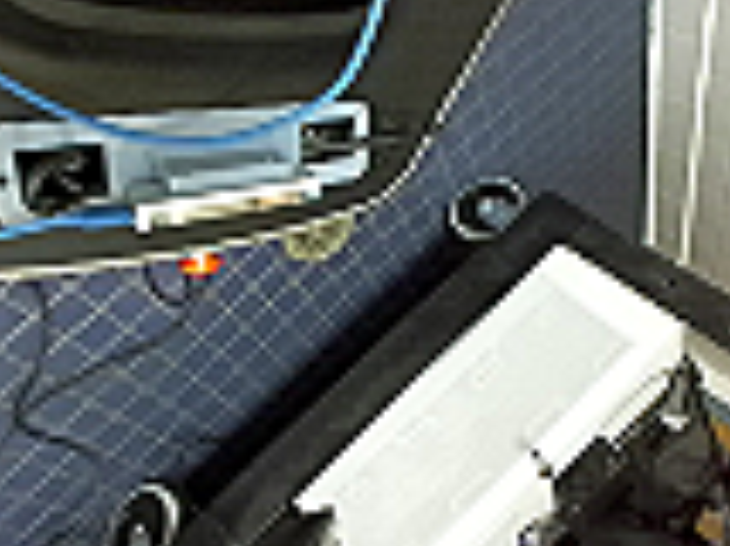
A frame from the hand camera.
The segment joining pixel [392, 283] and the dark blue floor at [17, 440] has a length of 0.61 m.
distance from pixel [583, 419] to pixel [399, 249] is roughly 0.44 m
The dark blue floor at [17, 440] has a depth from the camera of 0.79 m.
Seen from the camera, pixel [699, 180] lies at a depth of 1.38 m.
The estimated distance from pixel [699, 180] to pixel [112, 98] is 1.41 m.
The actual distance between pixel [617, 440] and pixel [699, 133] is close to 0.77 m.
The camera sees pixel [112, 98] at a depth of 0.32 m.
